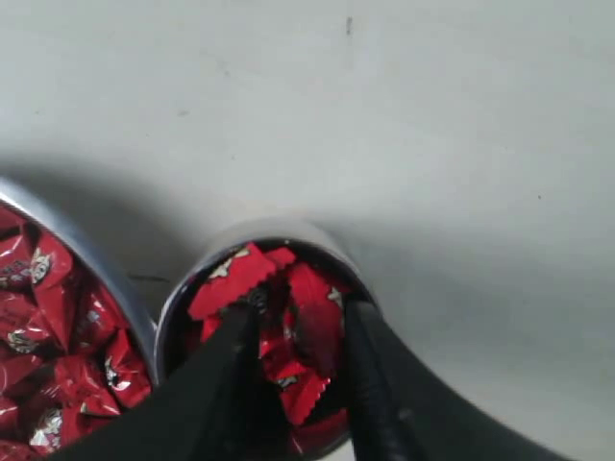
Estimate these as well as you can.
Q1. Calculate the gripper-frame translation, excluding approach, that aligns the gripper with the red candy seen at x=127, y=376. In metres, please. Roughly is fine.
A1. Left: 0.07 metres, down: 0.05 metres

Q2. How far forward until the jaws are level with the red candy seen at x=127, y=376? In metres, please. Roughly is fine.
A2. ~0.05 metres

